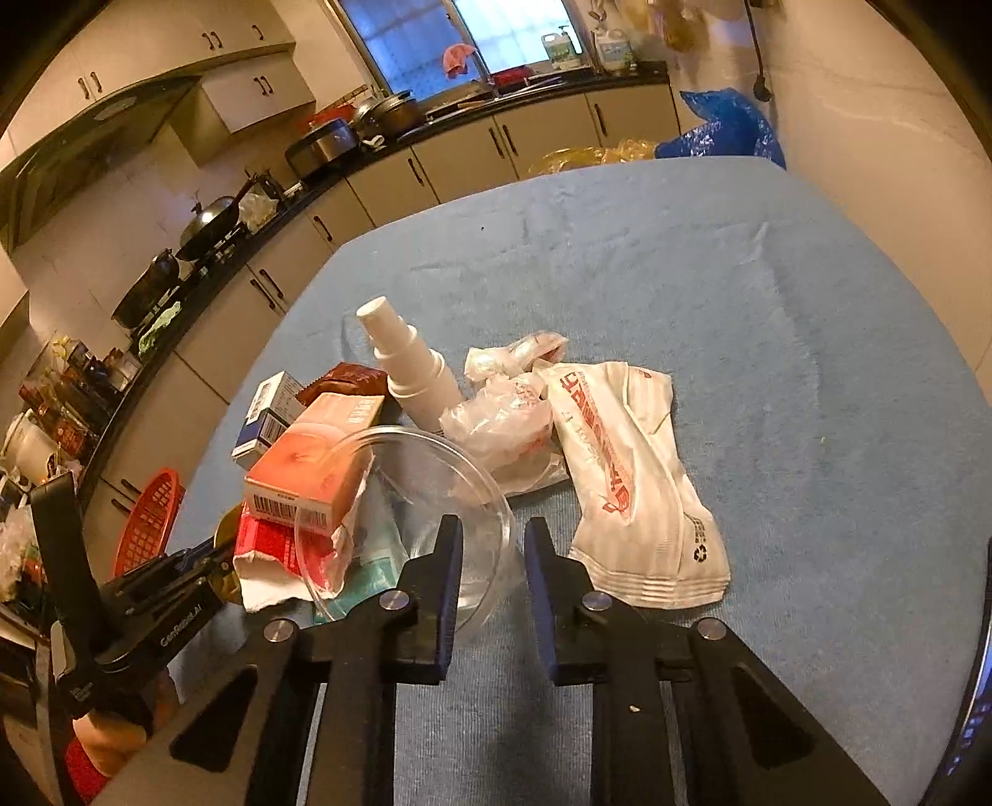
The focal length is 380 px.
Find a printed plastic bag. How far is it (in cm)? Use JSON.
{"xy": [504, 426], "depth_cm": 15.7}
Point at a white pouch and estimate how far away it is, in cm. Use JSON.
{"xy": [649, 544], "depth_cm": 11.1}
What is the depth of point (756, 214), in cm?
25.0
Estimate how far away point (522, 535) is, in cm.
16.5
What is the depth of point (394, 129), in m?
1.405
